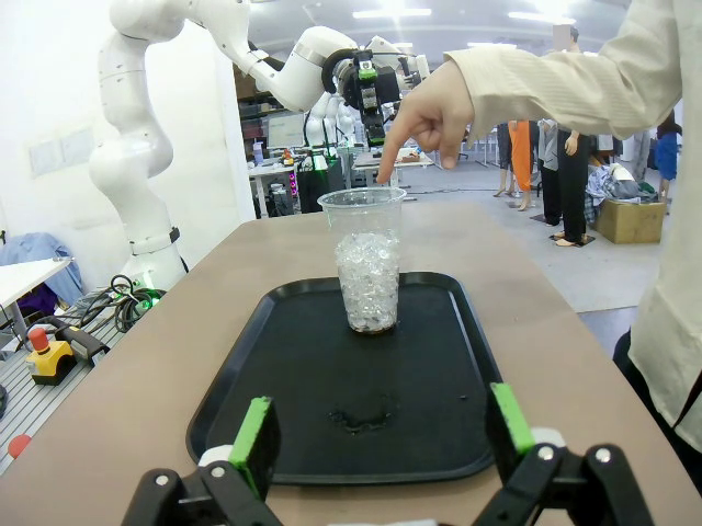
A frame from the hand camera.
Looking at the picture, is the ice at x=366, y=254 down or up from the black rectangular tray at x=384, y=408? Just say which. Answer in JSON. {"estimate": "up"}
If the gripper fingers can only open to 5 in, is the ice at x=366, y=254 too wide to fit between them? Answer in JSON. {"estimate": false}
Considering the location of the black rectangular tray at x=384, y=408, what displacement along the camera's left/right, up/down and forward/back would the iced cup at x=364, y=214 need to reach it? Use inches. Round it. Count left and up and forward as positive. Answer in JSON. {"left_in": -1, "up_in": -6, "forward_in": -2}
